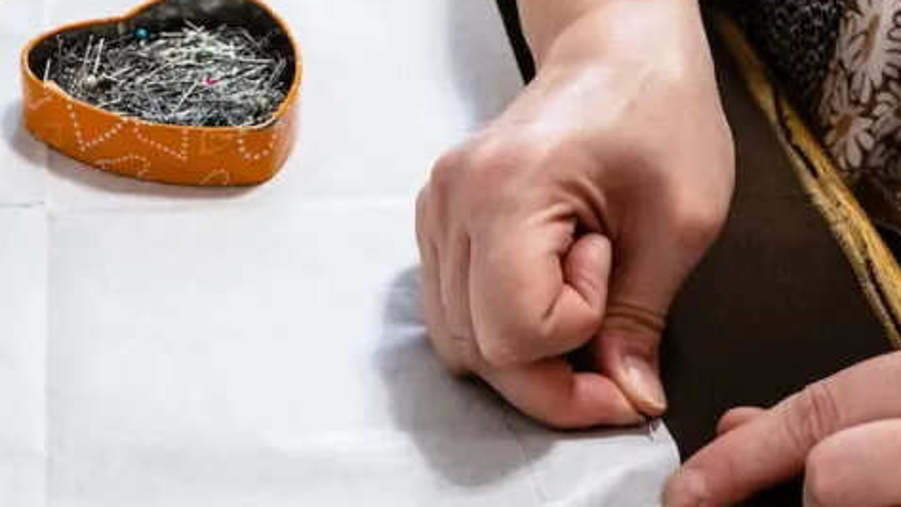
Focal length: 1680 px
the orange pin holder range from camera: 53 centimeters
farther one between the heart-shaped pin dish and the surface at [759, 450]: The heart-shaped pin dish
the surface at [220, 446] range from camera: 48 centimeters
the surface at [84, 231] distance from lens: 53 centimeters
measured distance the orange pin holder at pixel [159, 136] to the heart-shaped pin dish at pixel [170, 92]: 3 centimeters
straight-line distance the surface at [334, 292] to the surface at [84, 231]: 8 centimeters
distance camera to the surface at [334, 292]: 52 centimeters
